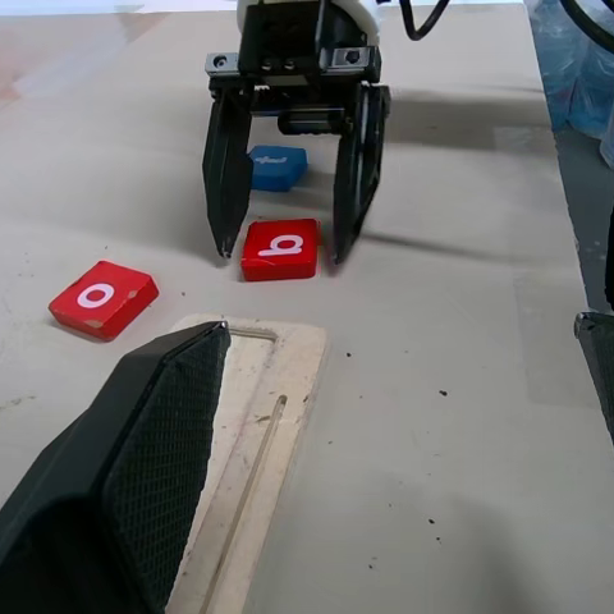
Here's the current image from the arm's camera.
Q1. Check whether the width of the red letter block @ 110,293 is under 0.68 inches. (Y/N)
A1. N

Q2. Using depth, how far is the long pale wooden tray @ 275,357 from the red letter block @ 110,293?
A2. Approximately 3.0 inches

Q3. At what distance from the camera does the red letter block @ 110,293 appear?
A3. Approximately 7.9 inches

